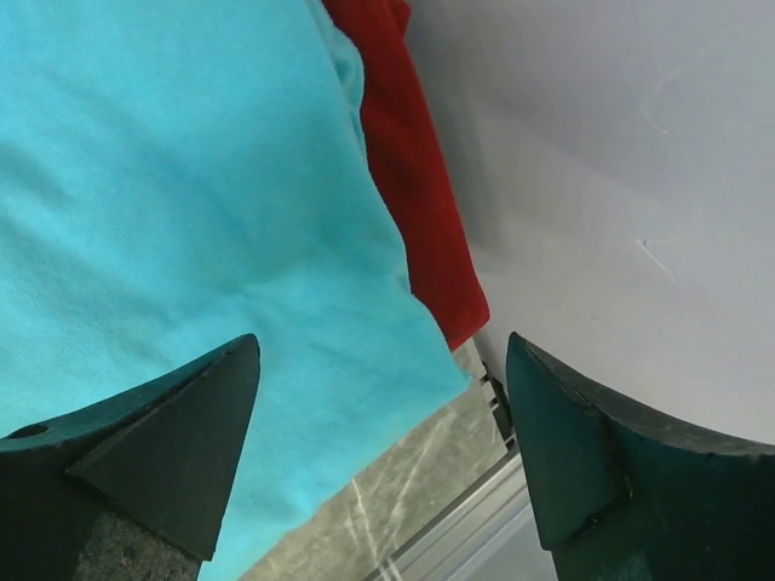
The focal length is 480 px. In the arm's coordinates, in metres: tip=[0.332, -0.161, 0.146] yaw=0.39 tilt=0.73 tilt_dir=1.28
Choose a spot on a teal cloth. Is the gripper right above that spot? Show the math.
Teal cloth: at (191, 206)
Spot straight below the gripper: (338, 310)
Offset right in the picture ≈ -0.045 m
Offset up in the picture ≈ 0.042 m
Picture right, in the arm's axes = (cos(yaw), sin(yaw)) = (cos(0.39), sin(0.39)) = (0.925, 0.380)
Picture up, in the arm's axes = (-sin(yaw), cos(yaw)) = (-0.380, 0.925)
Move = offset right × picture right + offset up × picture up = -0.045 × (0.925, 0.380) + 0.042 × (-0.380, 0.925) = (-0.058, 0.022) m
Goal = tip + move = (0.332, -0.161) + (-0.058, 0.022) = (0.274, -0.139) m
Length of the move = √((-0.058)² + 0.022²) = 0.062 m
Lined up (within 0.02 m)? 0.062 ≥ 0.02, so no
